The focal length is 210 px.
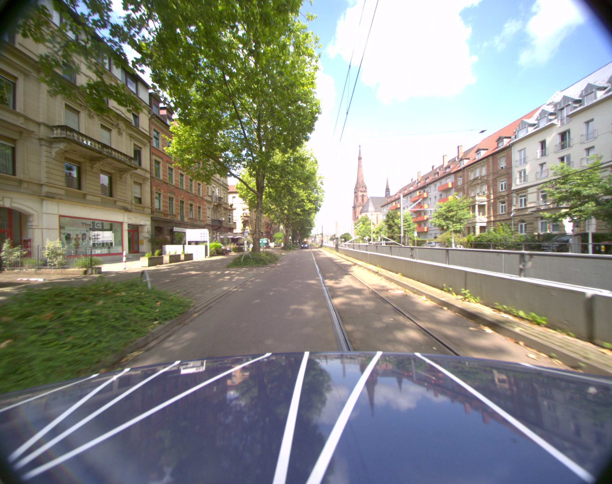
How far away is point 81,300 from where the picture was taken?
3.69 m

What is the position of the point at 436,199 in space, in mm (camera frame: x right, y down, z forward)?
(30889, -10731, 51227)

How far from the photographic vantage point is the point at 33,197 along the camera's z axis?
12.5 m

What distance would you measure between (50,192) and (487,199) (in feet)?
168

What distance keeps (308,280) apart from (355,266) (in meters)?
5.45

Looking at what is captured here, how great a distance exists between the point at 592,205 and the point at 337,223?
65.4ft

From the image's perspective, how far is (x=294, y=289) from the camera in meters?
7.60

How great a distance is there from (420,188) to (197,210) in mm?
54431

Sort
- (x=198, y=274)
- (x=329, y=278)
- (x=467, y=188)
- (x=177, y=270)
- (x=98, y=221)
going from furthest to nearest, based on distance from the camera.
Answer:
(x=467, y=188) → (x=98, y=221) → (x=177, y=270) → (x=198, y=274) → (x=329, y=278)

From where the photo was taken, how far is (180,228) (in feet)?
87.0

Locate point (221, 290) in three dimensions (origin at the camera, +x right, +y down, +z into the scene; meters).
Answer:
(-3.04, 1.65, 7.66)

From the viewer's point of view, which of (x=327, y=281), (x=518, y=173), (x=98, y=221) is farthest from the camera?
(x=518, y=173)

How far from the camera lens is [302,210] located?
37680 millimetres

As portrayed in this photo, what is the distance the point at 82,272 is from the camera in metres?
9.92

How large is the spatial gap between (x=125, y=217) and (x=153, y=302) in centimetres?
1944

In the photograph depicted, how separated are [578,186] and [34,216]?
36610 millimetres

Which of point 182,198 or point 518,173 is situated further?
point 518,173

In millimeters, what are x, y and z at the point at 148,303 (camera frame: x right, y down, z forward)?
(-3200, 1183, 4330)

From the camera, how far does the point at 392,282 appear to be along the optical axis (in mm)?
7721

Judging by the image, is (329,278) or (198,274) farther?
(198,274)

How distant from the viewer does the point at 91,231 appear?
16.9 metres

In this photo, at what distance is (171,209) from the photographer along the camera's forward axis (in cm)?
2612

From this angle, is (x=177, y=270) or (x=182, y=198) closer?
(x=177, y=270)
